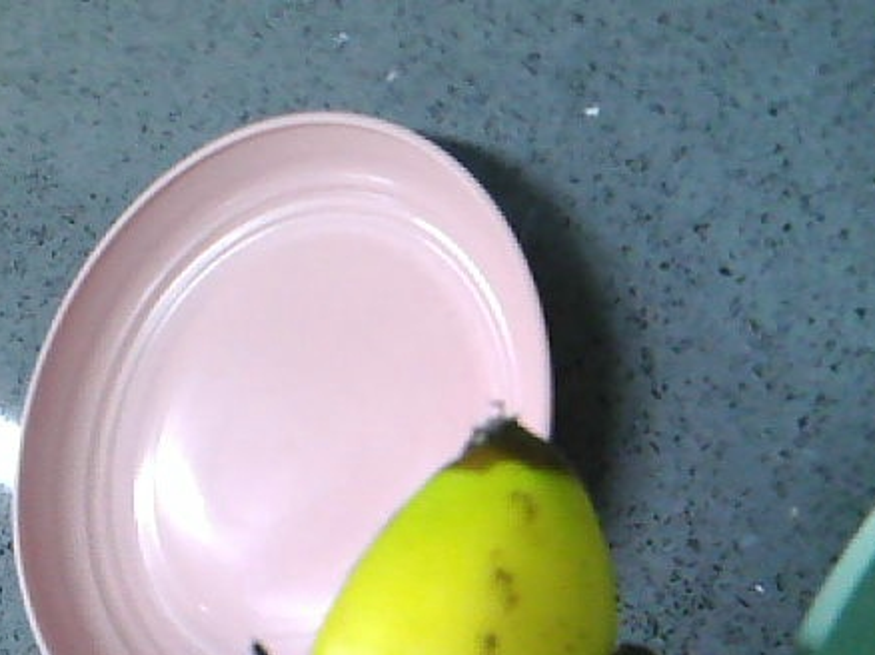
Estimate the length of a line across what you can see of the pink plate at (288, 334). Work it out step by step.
Actual size ≈ 19.3 cm
Opposite edges: (34, 628), (474, 181)
Apparent size = √((474 - 34)² + (628 - 181)²) = 627 px
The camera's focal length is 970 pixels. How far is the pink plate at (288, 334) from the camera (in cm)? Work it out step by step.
Distance = focal length · actual size / apparent size = 970 · 19.3 / 627 = 29.9 cm
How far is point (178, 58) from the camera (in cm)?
37.8
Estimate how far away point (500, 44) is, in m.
0.301
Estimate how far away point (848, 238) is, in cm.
23.6
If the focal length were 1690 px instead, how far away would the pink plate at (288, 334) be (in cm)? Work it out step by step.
Distance = focal length · actual size / apparent size = 1690 · 19.3 / 627 = 52.0 cm
